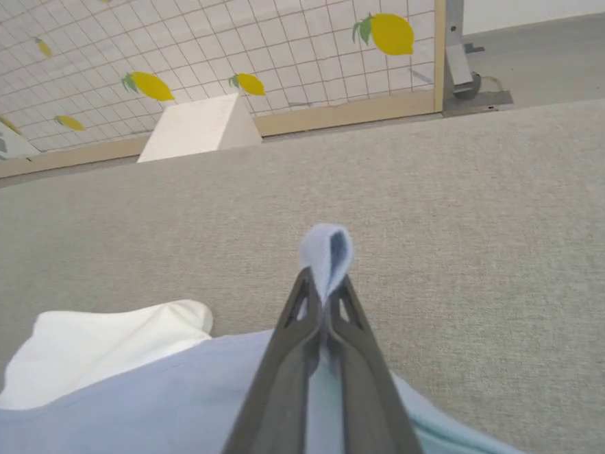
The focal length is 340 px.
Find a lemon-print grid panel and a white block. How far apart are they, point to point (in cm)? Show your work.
Lemon-print grid panel: at (214, 47), depth ~ 72.1 cm
White block: at (200, 127), depth ~ 78.0 cm
Difference in the image plane ~ 16.1 cm
Depth difference = 78.0 - 72.1 = 5.9 cm
Total distance = sqrt(difference in the image plane**2 + depth difference**2) = sqrt(16.1**2 + 5.9**2) = 17.1 cm
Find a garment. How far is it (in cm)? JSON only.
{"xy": [112, 431], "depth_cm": 18.1}
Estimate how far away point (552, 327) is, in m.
0.170
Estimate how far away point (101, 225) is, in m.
0.321
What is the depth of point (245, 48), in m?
0.715
